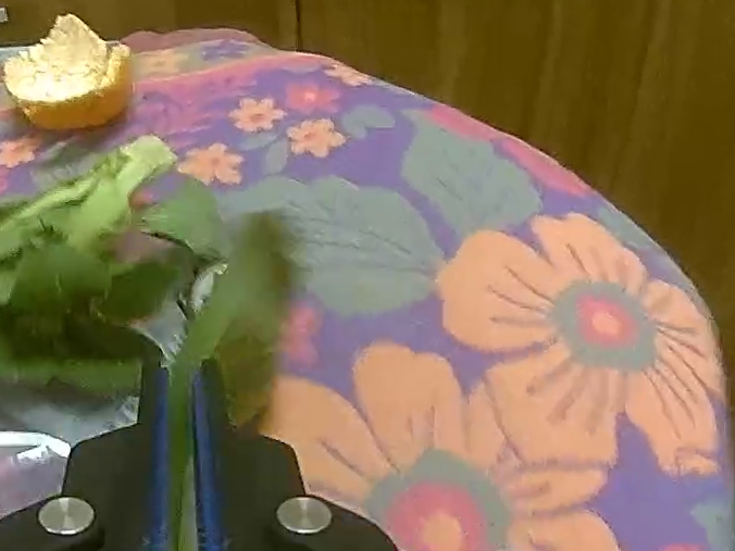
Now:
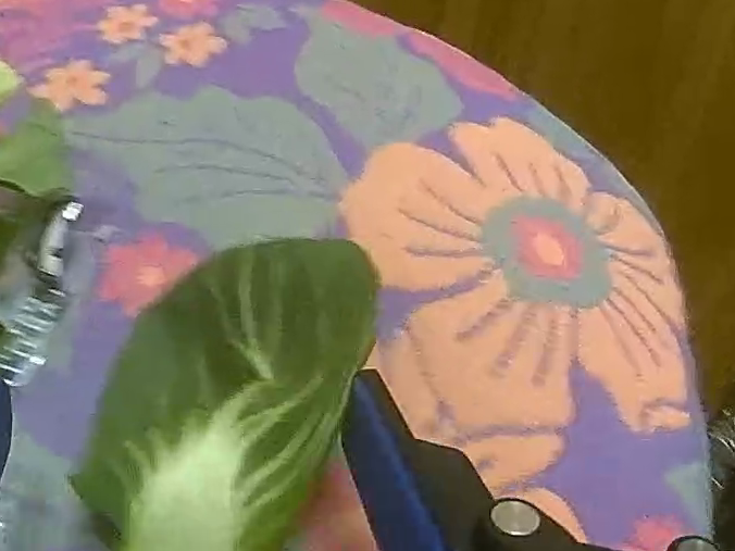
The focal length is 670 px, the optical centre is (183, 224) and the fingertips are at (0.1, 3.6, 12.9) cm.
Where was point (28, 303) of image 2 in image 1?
[179, 337]
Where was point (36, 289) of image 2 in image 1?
[184, 327]
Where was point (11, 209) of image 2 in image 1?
[173, 259]
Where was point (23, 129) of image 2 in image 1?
[181, 196]
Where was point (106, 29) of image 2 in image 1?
[239, 118]
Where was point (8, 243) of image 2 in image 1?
[166, 287]
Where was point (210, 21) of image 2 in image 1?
[330, 117]
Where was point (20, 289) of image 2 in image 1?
[172, 326]
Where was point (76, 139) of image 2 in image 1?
[219, 210]
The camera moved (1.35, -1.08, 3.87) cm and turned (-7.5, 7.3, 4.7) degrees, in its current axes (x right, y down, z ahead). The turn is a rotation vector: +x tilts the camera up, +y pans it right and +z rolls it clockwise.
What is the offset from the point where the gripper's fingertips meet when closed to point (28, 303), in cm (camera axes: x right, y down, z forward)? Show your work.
Match in image 1: (179, 337)
Lens distortion: small
With the camera's turn undone = (179, 337) rotated by (7.5, -7.3, -4.7) degrees = (99, 252)
Shift in x = 99 − 28 = 71 px
Pixels from centre = 99 − 183 = -84 px
Depth = (focal length × move right − pixels from centre × move ahead) / shift = (670 × 1.35 − (-84) × 3.87) / 71 = (904.5 − (-325.08)) / 71 = 1229.58 / 71 = 17.3 cm
Right of the camera = (x − centre x) × depth / focal length = (28 − 183) × 17.3 / 670 = -4.0 cm
Down from the camera = (y − centre y) × depth / focal length = (303 − 224) × 17.3 / 670 = 2.0 cm
From the fingertips = (right, down, depth) − fingertips = (-4.0, 2.0, 17.3) − (0.1, 3.6, 12.9) = (-4.1, -1.6, 4.4) cm
Between the fingers? no
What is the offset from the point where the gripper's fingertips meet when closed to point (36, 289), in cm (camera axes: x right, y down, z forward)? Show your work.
Match in image 1: (184, 327)
Lens distortion: small
With the camera's turn undone = (184, 327) rotated by (7.5, -7.3, -4.7) degrees = (103, 242)
Shift in x = 103 − 36 = 67 px
Pixels from centre = 103 − 183 = -80 px
Depth = (focal length × move right − pixels from centre × move ahead) / shift = (670 × 1.35 − (-80) × 3.87) / 67 = (904.5 − (-309.6)) / 67 = 1214.1 / 67 = 18.1 cm
Right of the camera = (x − centre x) × depth / focal length = (36 − 183) × 18.1 / 670 = -4.0 cm
Down from the camera = (y − centre y) × depth / focal length = (289 − 224) × 18.1 / 670 = 1.8 cm
From the fingertips = (right, down, depth) − fingertips = (-4.0, 1.8, 18.1) − (0.1, 3.6, 12.9) = (-4.1, -1.8, 5.2) cm
Between the fingers? no
